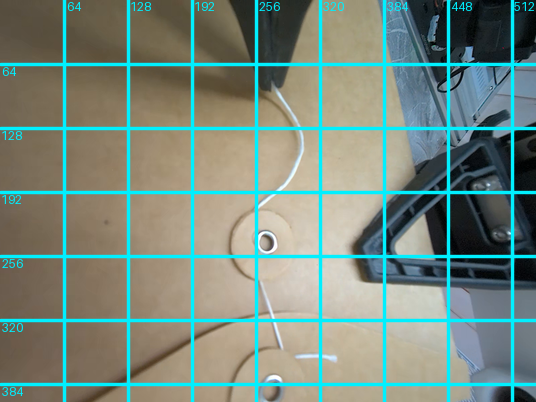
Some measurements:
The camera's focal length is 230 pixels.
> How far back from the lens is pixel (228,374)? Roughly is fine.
0.07 m
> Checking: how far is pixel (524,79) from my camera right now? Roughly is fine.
0.53 m
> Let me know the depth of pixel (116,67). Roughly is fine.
0.08 m
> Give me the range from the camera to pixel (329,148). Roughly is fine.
0.10 m
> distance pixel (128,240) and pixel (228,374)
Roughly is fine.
0.05 m
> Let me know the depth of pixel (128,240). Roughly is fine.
0.07 m
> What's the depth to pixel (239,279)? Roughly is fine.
0.07 m
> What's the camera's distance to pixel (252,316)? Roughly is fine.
0.07 m
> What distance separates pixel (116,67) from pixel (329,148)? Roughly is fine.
0.08 m
